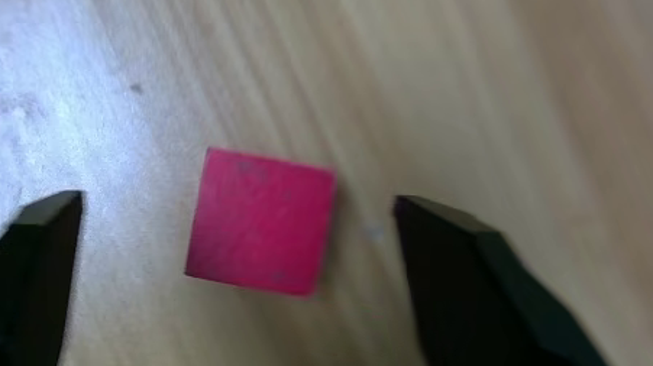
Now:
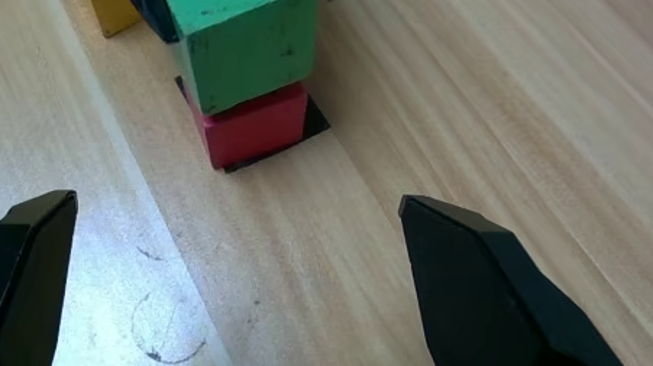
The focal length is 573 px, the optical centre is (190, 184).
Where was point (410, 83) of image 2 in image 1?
out of view
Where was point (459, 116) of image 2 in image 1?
out of view
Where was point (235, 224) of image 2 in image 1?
out of view
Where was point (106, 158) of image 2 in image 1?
out of view
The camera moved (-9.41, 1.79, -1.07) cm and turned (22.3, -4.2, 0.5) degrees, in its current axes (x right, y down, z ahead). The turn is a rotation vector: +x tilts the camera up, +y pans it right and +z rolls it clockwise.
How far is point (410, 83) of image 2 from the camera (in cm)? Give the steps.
Same point in image 1: out of view, so can't triangulate
Depth by eye ≈ 25.3 cm
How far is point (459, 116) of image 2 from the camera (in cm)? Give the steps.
Same point in image 1: out of view, so can't triangulate
Depth by eye ≈ 24.4 cm
